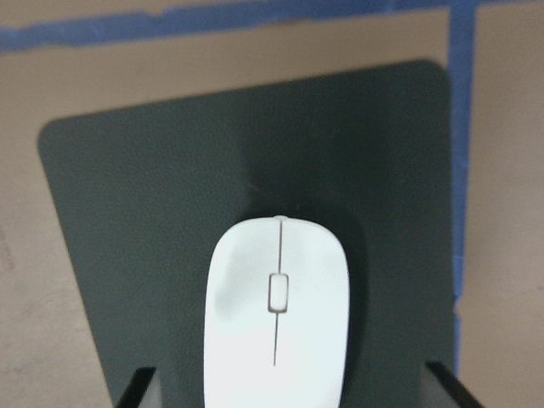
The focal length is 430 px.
how far should the hand go to the side and up or down to be in front of the mouse @ [277, 303]
Use millimetres. Use signs: + is left and down.
=> 3, -24
If the hand keeps moving straight where it points, how far until the fingertips are level with the mouse @ [277, 303] in millimetres?
=> 10
